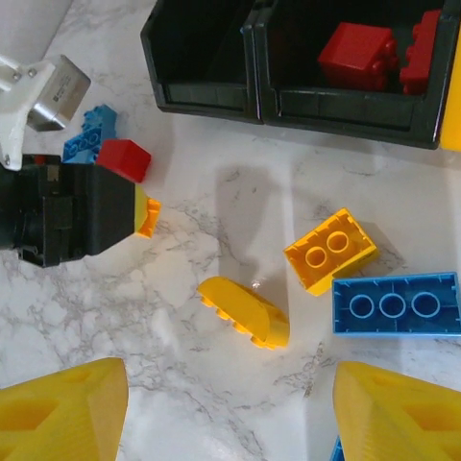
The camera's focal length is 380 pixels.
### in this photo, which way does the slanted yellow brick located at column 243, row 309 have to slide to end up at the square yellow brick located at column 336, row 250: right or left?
Right

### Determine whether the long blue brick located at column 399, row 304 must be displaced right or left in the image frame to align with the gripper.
Left

